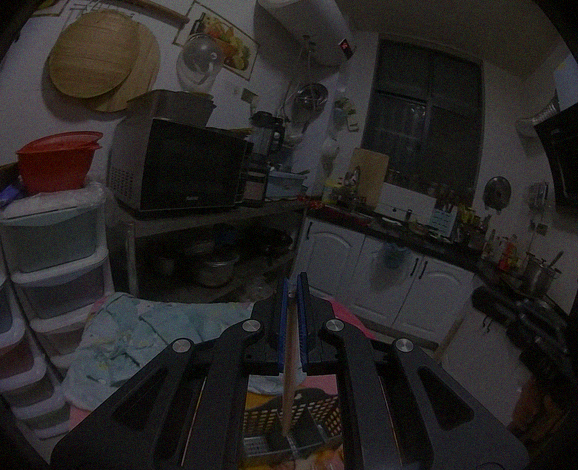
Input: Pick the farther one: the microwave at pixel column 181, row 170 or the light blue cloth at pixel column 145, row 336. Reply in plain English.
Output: The microwave, by depth.
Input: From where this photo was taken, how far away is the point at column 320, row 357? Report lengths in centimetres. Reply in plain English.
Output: Approximately 6.7 cm.
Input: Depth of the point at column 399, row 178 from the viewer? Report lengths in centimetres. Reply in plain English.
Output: Looks like 172.8 cm.
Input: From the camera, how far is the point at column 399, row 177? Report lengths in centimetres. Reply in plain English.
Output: It's 173.1 cm away.
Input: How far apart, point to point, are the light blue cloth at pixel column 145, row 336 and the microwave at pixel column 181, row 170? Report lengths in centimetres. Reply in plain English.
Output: Straight line: 46.0 cm.
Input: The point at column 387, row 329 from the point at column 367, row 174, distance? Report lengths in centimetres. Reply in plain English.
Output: 125.6 cm or so.
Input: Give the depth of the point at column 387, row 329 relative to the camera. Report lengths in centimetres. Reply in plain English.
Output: Roughly 138.6 cm from the viewpoint.
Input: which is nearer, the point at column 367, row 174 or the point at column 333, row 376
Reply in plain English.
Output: The nearer one is the point at column 333, row 376.
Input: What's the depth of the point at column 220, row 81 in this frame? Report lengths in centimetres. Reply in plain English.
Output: It's about 95.2 cm away.
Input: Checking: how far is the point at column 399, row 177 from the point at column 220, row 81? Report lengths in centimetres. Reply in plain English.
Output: Looks like 157.4 cm.
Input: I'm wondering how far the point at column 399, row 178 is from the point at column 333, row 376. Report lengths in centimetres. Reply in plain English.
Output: Close to 174.4 cm.
